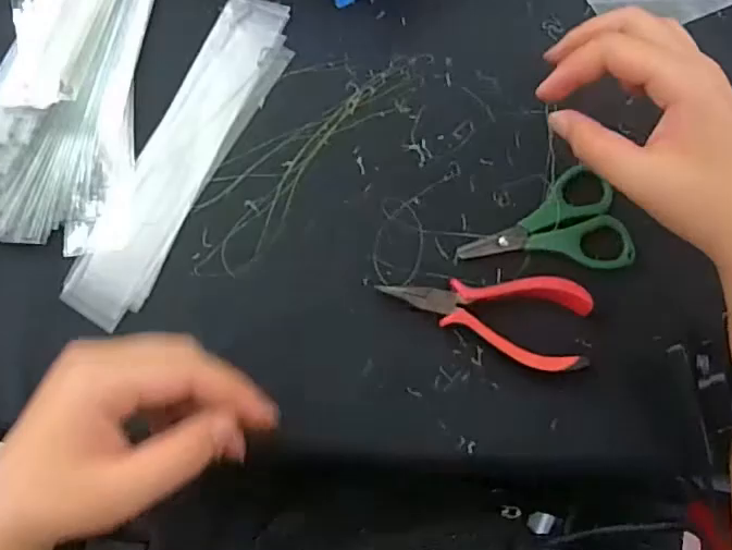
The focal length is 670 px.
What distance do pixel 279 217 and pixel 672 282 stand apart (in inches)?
8.82

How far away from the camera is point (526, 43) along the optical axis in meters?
0.388

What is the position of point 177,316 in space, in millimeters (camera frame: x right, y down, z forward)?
(-103, 22, 356)

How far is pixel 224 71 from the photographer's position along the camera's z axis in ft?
1.262

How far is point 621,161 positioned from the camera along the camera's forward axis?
0.286 metres

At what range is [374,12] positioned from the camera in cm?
39.2

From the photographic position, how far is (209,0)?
0.397 metres

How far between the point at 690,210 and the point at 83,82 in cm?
34.1

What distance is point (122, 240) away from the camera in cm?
36.3

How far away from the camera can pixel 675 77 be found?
10.78 inches

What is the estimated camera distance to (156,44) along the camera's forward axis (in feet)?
1.286

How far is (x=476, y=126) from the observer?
0.375 meters

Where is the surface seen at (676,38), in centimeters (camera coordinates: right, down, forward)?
(15.3, -11.3, 28.5)

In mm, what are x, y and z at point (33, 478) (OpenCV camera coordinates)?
(-134, 84, 241)
